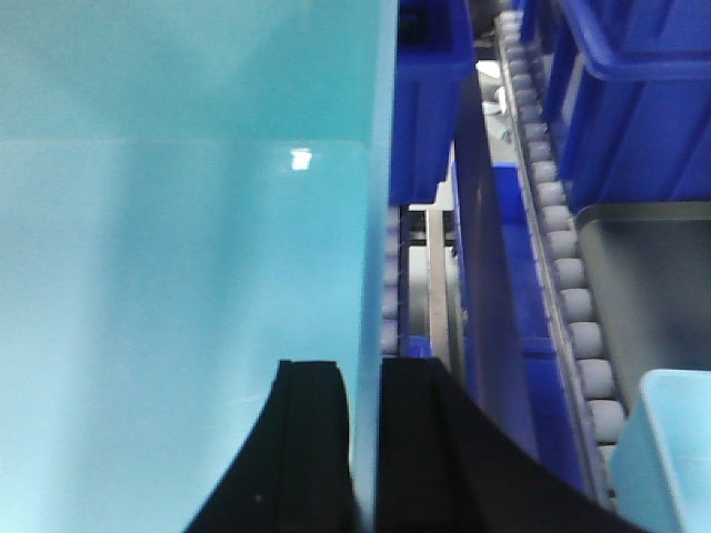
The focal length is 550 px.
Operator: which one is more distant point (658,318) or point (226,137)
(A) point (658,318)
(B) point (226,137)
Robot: (A) point (658,318)
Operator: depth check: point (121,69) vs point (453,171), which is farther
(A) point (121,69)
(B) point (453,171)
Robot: (B) point (453,171)
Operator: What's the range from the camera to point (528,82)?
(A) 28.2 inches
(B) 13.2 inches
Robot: (A) 28.2 inches
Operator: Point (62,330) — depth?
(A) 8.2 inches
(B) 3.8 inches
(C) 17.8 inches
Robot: (A) 8.2 inches
